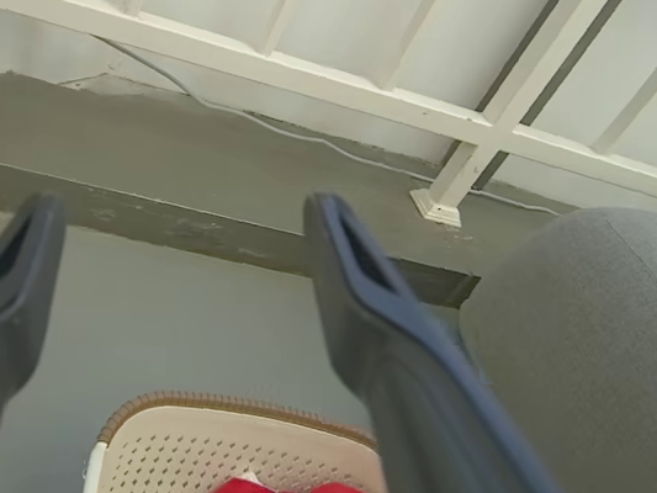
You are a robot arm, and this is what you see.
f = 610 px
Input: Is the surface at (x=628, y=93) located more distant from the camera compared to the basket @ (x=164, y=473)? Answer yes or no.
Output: Yes
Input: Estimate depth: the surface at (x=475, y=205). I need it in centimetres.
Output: About 120.7 cm
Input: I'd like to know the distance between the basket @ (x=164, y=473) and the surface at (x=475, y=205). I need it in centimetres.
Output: About 82.3 cm
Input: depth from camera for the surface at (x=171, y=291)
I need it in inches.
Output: About 30.4 in
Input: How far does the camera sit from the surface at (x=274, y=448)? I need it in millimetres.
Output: About 566 mm
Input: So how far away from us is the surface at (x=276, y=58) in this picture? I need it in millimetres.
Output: About 831 mm
